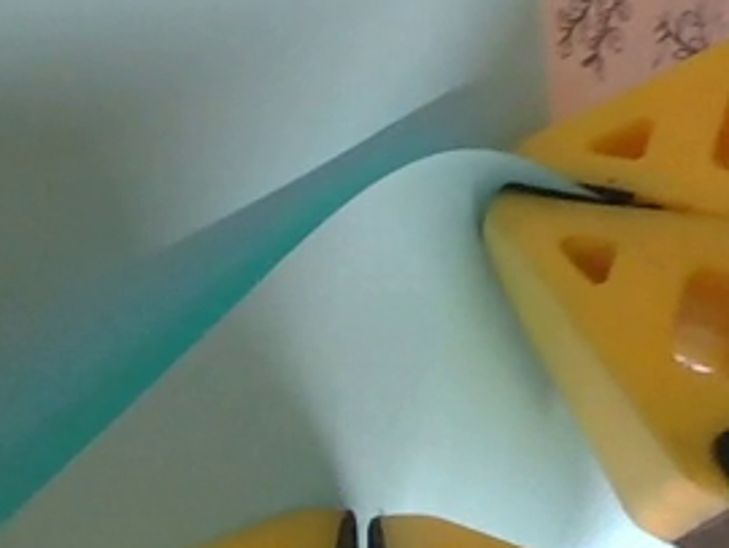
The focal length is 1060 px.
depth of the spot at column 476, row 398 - 116 mm
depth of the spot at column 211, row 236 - 91 mm
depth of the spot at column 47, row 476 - 86 mm
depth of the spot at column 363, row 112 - 101 mm
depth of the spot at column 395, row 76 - 102 mm
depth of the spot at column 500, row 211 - 110 mm
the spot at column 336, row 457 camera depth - 101 mm
